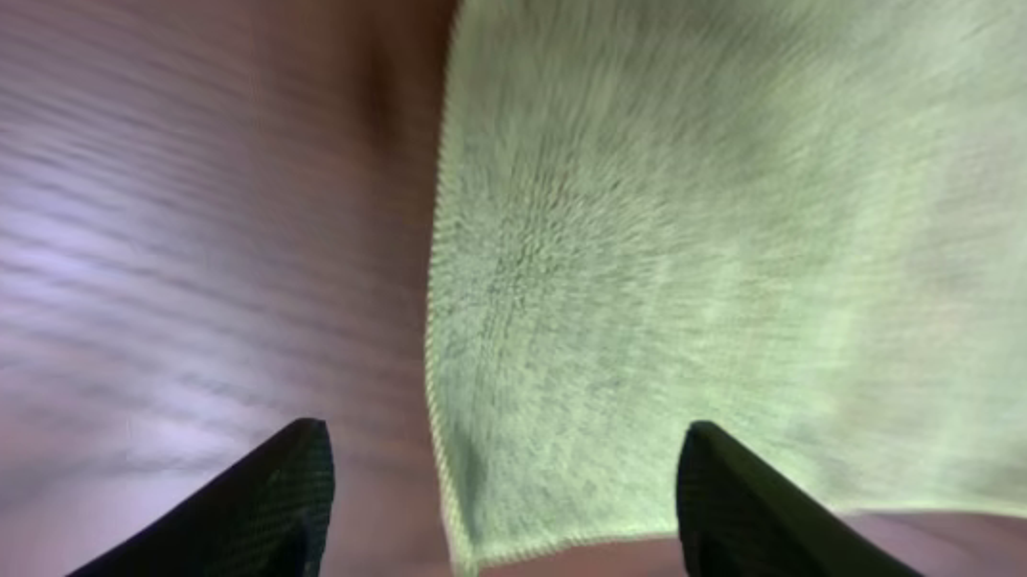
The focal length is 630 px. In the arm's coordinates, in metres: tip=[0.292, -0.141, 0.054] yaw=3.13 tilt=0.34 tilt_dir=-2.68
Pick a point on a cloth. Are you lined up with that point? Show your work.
Cloth: at (773, 209)
Where the gripper would land: (413, 287)
Offset right in the image ≈ 0.107 m
Offset up in the image ≈ 0.014 m
Image right, in the arm's axes = (cos(yaw), sin(yaw)) = (cos(3.13), sin(3.13)) = (-1.000, 0.012)
Image up, in the arm's axes = (-sin(yaw), cos(yaw)) = (-0.012, -1.000)
Move = offset right × image right + offset up × image up = 0.107 × (-1.000, 0.012) + 0.014 × (-0.012, -1.000) = (-0.107, -0.013) m
New position = tip + move = (0.292, -0.141) + (-0.107, -0.013) = (0.185, -0.154) m
Length of the move = √((-0.107)² + (-0.013)²) = 0.108 m
Lined up (within 0.02 m)? 0.108 ≥ 0.02, so no
